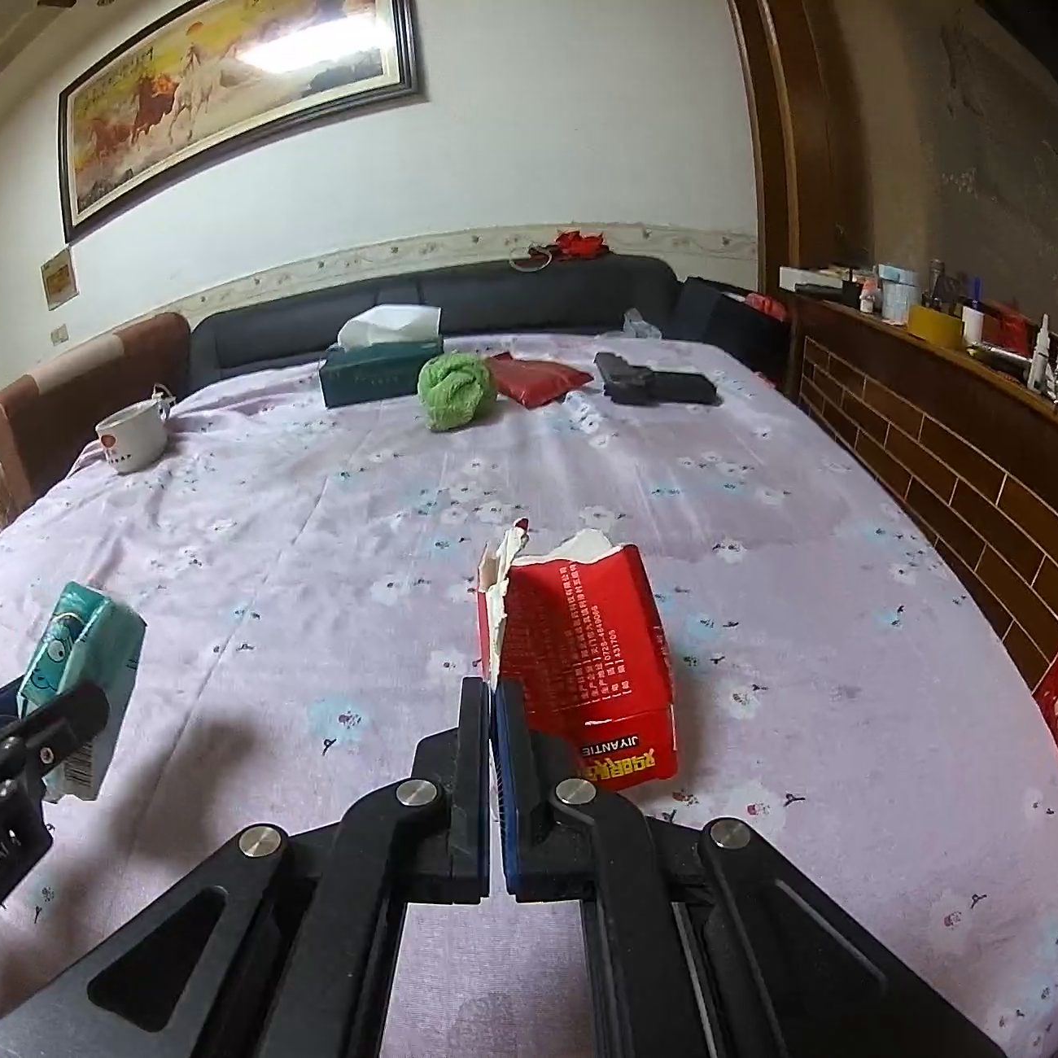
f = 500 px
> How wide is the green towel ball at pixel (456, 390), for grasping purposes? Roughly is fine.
7cm
